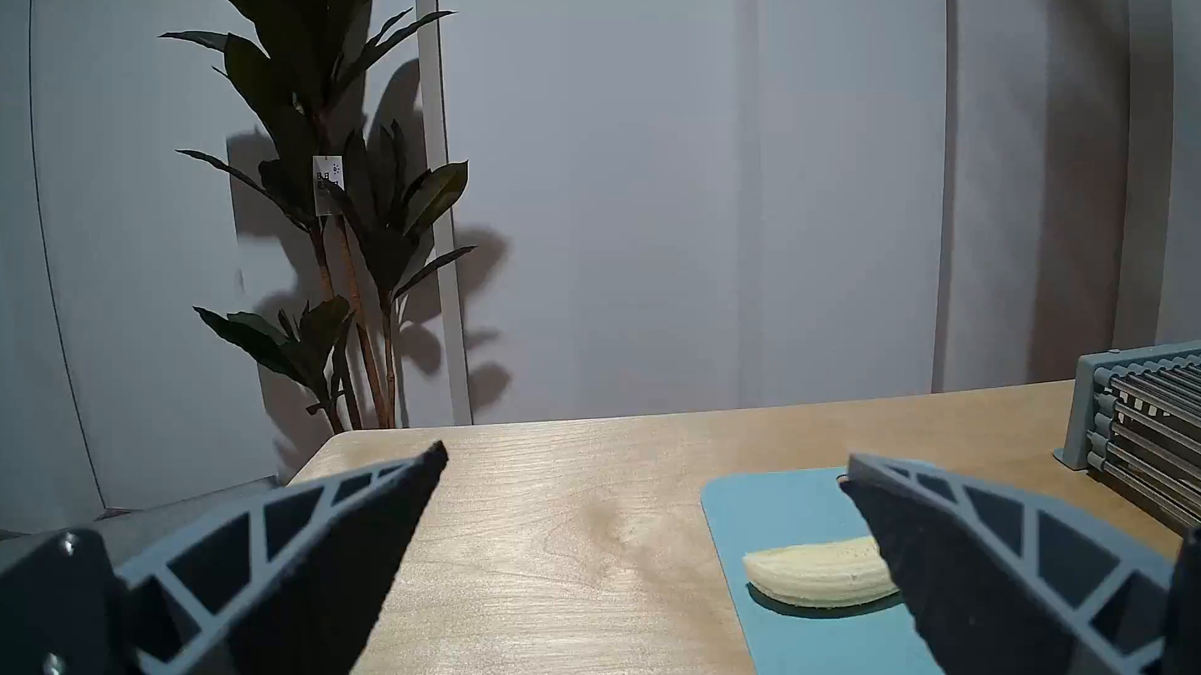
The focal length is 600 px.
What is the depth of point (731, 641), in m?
0.296
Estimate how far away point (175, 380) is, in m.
1.626
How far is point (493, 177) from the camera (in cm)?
161.1
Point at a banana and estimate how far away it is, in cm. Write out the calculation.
Pixel: (819, 571)
Edge pixels: (815, 543), (824, 609)
Span in pixels = √((824 − 815)² + (609 − 543)²) = 67 px
Real span ≈ 3.4 cm
Distance = focal length × real span ÷ span in pixels = 600 × 3.4 ÷ 67 = 30.4 cm
